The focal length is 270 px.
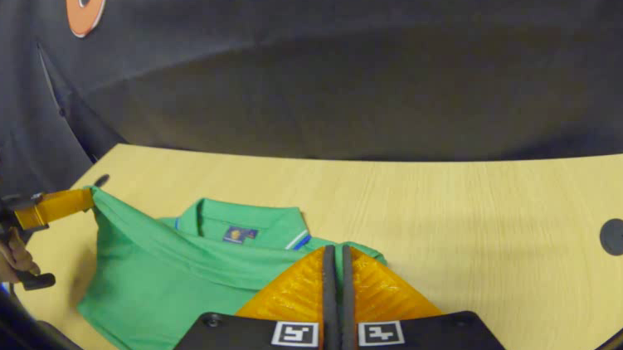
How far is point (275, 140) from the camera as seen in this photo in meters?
0.361

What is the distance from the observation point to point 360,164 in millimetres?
334

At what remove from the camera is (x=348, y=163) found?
342mm

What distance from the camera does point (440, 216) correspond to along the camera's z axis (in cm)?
24.2

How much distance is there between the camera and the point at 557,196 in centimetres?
19.6

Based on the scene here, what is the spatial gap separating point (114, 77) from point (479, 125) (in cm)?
61.2

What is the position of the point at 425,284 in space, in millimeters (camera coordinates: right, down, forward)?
(92, 109, 193)

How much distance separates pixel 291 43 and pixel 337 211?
0.206 meters

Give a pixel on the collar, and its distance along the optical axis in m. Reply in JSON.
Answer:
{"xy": [244, 221], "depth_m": 0.299}

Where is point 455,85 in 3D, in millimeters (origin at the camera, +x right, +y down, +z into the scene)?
(137, -93, 214)

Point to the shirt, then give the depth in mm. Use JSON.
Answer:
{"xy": [153, 285], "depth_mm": 231}

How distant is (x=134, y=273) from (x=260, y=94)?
0.982 ft

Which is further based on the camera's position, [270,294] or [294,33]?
[294,33]

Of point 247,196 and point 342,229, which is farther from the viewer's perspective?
point 247,196

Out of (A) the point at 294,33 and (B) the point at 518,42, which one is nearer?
(B) the point at 518,42

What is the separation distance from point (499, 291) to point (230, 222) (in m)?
0.290

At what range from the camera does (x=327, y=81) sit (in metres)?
0.260

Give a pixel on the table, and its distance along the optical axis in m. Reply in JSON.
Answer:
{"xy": [509, 219], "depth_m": 0.207}

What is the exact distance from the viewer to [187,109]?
374 mm

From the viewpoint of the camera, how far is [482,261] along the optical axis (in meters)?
0.188
